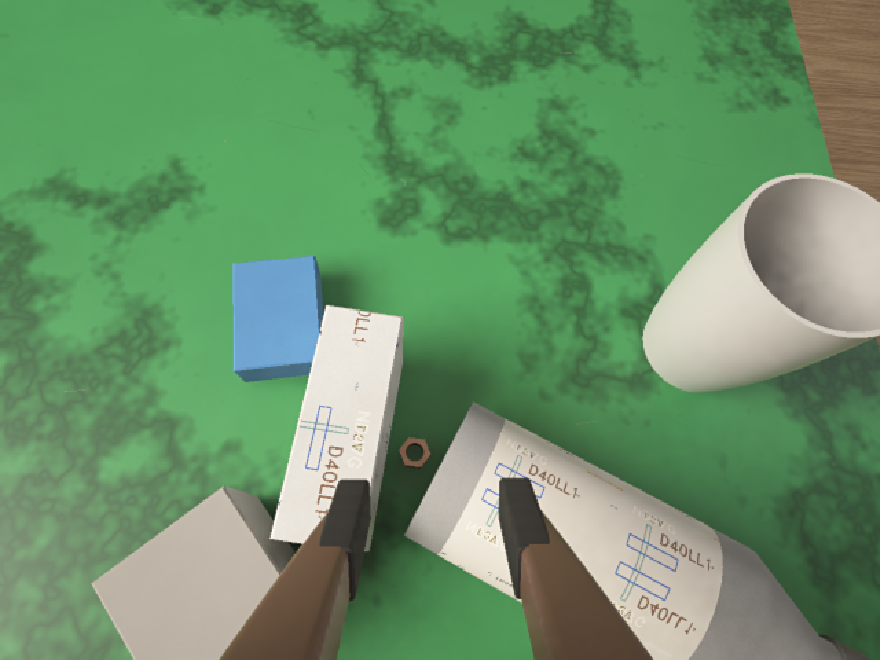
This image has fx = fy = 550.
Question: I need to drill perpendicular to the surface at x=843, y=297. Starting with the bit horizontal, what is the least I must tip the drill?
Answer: 2 degrees.

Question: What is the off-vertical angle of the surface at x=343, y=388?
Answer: 90 degrees.

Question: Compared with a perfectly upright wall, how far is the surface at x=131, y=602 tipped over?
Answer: 90 degrees.

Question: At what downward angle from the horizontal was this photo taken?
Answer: 68 degrees.

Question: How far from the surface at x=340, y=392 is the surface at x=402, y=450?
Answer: 6 cm.

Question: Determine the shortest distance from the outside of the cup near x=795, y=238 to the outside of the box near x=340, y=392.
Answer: 12 cm.

